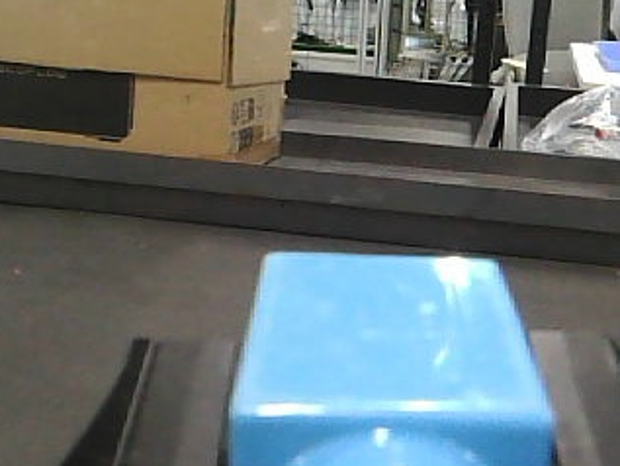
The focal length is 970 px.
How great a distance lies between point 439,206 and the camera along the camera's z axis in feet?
3.28

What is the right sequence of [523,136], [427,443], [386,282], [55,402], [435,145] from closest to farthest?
[427,443]
[386,282]
[55,402]
[435,145]
[523,136]

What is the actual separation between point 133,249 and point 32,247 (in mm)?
100

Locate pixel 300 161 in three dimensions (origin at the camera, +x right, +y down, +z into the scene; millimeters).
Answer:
(-12, -88, 1195)

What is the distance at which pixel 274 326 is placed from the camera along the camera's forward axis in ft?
0.33

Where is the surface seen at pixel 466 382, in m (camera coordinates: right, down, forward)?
(0.015, 0.014, 0.092)

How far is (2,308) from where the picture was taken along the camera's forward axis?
0.87 m

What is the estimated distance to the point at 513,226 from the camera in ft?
3.26

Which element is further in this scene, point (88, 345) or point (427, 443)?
point (88, 345)

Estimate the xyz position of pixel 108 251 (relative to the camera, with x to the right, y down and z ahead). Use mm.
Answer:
(-201, 17, 997)

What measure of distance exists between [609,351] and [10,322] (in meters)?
0.80

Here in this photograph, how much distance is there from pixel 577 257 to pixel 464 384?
0.94 metres

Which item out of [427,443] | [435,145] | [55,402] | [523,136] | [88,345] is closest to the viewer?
[427,443]

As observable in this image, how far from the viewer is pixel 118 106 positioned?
106.6 centimetres

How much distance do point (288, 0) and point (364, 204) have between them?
1.034 ft

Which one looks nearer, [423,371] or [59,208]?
[423,371]

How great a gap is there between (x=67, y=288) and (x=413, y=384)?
0.85 meters

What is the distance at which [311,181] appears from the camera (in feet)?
3.34

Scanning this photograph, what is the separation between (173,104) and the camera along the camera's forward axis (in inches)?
41.52

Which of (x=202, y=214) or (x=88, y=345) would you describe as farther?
(x=202, y=214)

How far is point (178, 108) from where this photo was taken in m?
1.05

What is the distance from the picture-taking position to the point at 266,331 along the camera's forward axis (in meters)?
0.10

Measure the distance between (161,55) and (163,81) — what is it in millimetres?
28
